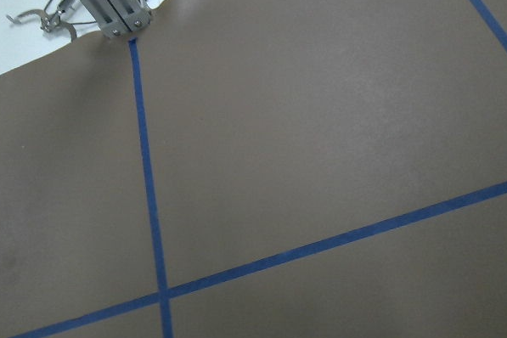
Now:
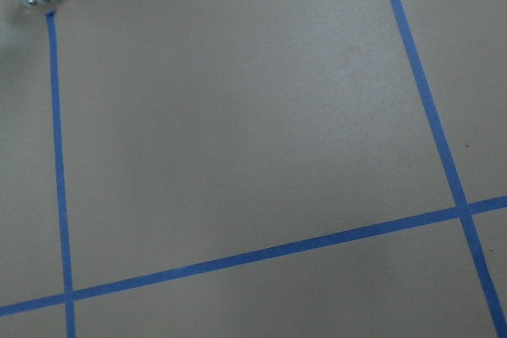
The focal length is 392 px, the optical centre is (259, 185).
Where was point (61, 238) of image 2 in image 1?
[153, 236]
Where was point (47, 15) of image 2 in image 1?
[130, 42]
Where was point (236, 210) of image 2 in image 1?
[336, 189]
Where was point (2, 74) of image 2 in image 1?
[88, 96]
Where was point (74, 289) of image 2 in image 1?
[168, 287]
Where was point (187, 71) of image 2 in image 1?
[269, 72]
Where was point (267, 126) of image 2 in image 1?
[358, 110]
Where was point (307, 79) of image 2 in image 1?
[390, 64]
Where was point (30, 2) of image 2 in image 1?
[114, 32]
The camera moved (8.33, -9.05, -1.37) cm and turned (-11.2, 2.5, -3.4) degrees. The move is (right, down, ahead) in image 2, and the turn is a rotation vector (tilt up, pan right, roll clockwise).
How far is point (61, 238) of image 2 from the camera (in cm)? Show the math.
Match in image 1: (153, 236)
Lens distortion: small
Corrected for the turn = (153, 236) rotated by (11.2, -2.5, 3.4) degrees = (134, 152)
Disparity in y = 152 - 238 = -86 px
Pixels from centre = 152 - 185 = -33 px
Depth = (focal length * move down - pixels from centre * move ahead) / disparity = (392 * (-9.05) - (-33) * (-1.37)) / (-86) = (-3547.6 - 45.21) / (-86) = -3592.81 / (-86) = 41.8 cm
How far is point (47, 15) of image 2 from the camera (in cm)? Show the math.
Match in image 1: (130, 42)
Lens distortion: small
Corrected for the turn = (130, 42) rotated by (11.2, -2.5, 3.4) degrees = (109, -65)
Disparity in y = -65 - 15 = -80 px
Pixels from centre = -65 - 185 = -250 px
Depth = (focal length * move down - pixels from centre * move ahead) / disparity = (392 * (-9.05) - (-250) * (-1.37)) / (-80) = (-3547.6 - 342.5) / (-80) = -3890.1 / (-80) = 48.6 cm
